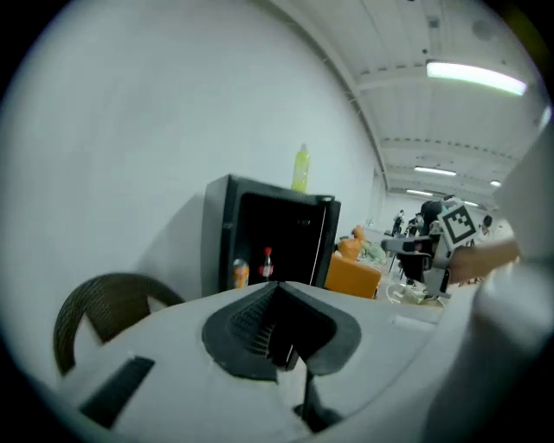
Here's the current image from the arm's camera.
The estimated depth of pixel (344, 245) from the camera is 1.45 m.
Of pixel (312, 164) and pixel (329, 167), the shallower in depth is pixel (312, 164).
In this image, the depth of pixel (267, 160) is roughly 0.75 m.
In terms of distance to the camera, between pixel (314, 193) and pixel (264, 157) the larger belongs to pixel (314, 193).
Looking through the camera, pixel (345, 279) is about 1.21 m away.
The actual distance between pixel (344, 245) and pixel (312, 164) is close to 1.01 m.
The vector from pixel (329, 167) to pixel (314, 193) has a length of 0.38 m.
